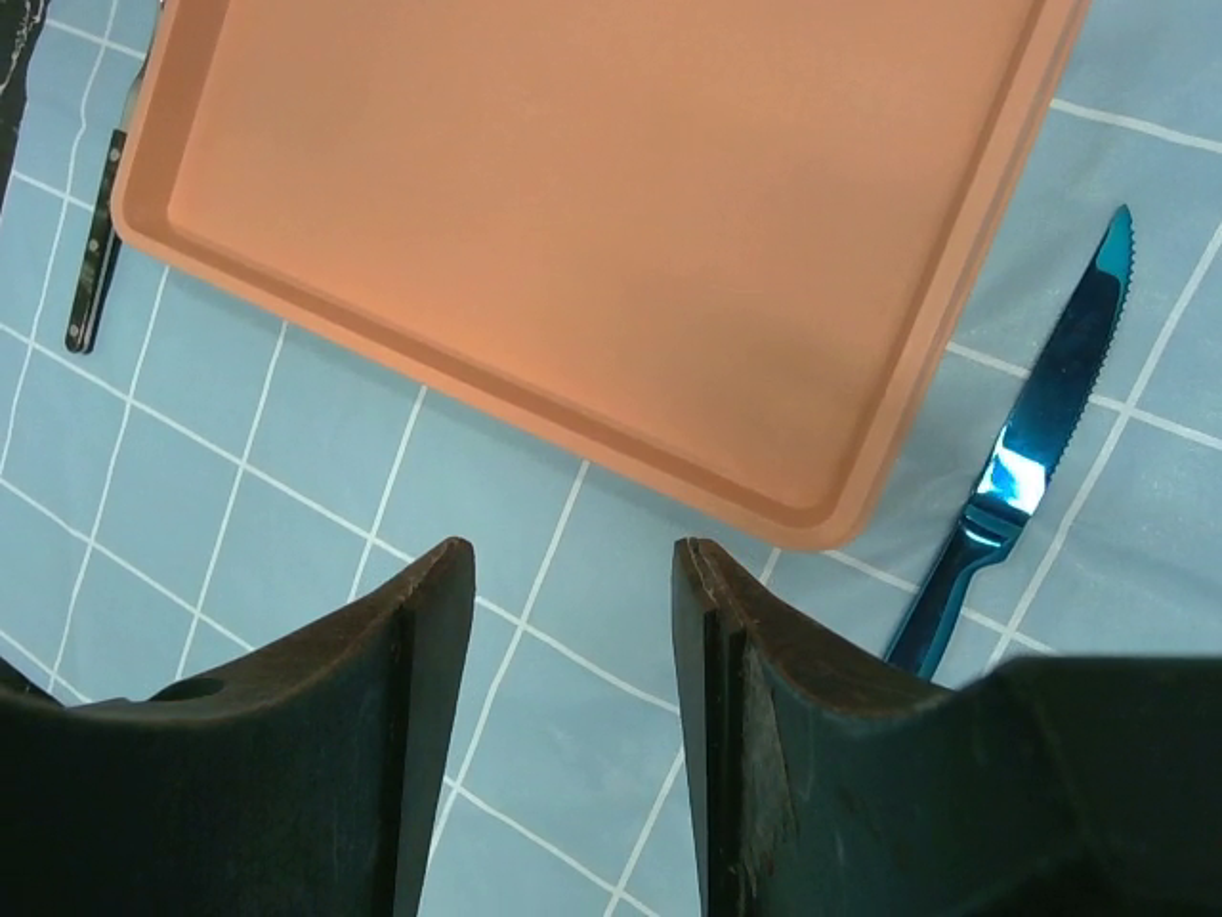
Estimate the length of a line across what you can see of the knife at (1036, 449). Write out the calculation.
True span ~ 2.0 cm
Endpoints: (1001, 431), (1059, 461)
Apparent span = sqrt((1059 - 1001)**2 + (461 - 431)**2) = 65 px
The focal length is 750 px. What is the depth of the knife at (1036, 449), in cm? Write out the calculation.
Distance from the camera = focal length * true span / apparent span = 750 * 2.0 / 65 = 23.1 cm
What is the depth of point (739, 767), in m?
0.09
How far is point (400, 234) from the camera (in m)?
0.31
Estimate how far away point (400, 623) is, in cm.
9.7
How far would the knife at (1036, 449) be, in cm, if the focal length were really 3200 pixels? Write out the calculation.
Distance from the camera = focal length * true span / apparent span = 3200 * 2.0 / 65 = 98.5 cm
